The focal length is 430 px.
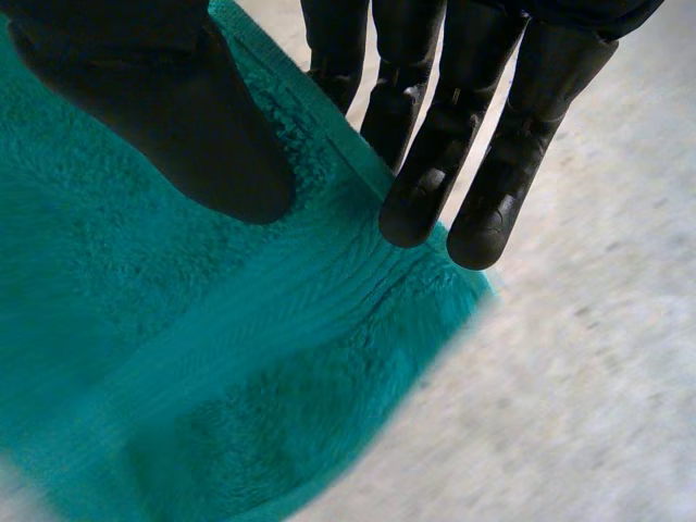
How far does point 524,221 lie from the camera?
683 millimetres

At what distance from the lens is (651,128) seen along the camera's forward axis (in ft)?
2.53

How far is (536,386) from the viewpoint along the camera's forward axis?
1.944ft

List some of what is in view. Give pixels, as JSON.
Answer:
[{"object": "towel", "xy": [197, 360]}]

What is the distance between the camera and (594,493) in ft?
1.80

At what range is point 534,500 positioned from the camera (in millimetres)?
541

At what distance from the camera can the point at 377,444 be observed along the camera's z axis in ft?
1.81

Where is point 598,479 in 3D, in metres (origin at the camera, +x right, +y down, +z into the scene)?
(0.334, 0.291, 0.557)

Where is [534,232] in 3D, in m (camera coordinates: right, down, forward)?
(0.302, -0.040, 0.678)

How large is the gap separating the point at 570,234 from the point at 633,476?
350 mm

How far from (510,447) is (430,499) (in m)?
0.13

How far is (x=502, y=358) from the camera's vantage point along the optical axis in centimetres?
60.3

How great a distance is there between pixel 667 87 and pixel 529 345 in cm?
60.3

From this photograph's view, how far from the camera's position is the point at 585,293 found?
0.65 metres

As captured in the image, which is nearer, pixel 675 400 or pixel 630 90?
pixel 675 400

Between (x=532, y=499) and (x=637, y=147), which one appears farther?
(x=637, y=147)

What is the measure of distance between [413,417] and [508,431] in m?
0.13
